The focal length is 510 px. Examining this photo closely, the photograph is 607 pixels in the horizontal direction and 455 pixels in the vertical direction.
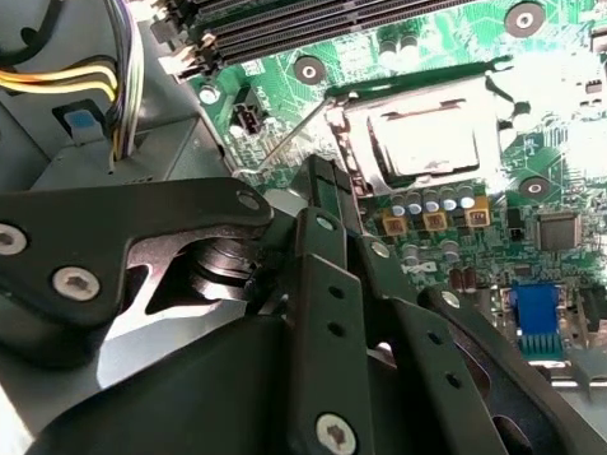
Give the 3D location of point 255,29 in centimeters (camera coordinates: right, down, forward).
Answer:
(-1.7, -6.9, 17.5)

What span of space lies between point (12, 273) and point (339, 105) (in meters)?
0.15

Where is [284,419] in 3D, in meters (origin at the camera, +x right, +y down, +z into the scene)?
(-0.002, 0.025, 0.065)

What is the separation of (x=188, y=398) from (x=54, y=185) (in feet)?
0.65

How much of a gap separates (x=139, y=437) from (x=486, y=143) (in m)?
0.17

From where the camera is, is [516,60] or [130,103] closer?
[516,60]

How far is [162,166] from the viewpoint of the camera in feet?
0.67

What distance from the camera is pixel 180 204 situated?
10.1cm

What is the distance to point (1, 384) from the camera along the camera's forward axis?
0.216 feet

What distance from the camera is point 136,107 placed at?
20.5 centimetres

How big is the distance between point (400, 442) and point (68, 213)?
0.07m

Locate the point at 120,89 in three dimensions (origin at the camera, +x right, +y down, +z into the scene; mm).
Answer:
(-70, -52, 190)

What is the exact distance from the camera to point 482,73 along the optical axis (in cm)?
17.8

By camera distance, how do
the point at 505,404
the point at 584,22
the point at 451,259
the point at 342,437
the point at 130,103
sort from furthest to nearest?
1. the point at 451,259
2. the point at 130,103
3. the point at 584,22
4. the point at 505,404
5. the point at 342,437

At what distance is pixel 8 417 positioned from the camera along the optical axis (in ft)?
0.21

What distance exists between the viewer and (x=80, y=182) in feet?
0.73

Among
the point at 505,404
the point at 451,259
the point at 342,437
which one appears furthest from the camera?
the point at 451,259

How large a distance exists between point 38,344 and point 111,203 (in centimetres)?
3.0

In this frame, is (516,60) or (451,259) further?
(451,259)

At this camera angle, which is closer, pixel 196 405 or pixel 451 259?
pixel 196 405

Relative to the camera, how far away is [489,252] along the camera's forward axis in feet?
0.81

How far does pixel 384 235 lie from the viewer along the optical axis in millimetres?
248
